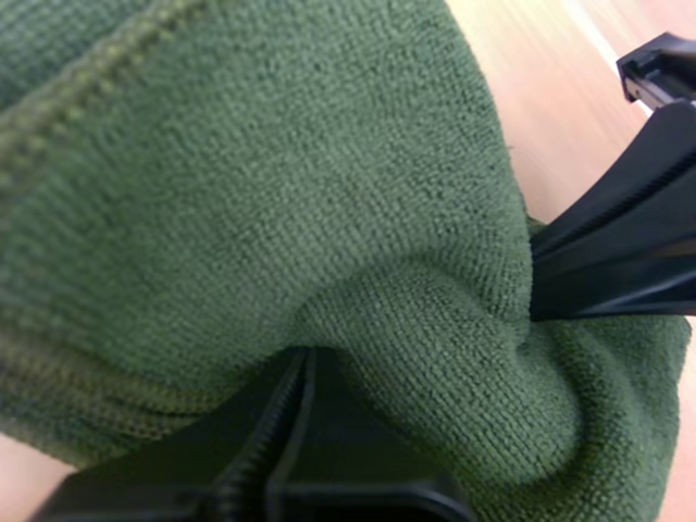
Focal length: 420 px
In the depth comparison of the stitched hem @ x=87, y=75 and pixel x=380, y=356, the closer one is the stitched hem @ x=87, y=75.
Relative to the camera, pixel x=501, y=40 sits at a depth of 20.4 centimetres.
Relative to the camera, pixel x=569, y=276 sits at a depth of 12.7 centimetres.
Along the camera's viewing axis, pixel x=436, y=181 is 10.1 centimetres out.
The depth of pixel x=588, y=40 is 23.4 centimetres.
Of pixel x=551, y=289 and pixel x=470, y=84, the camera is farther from pixel x=551, y=289.
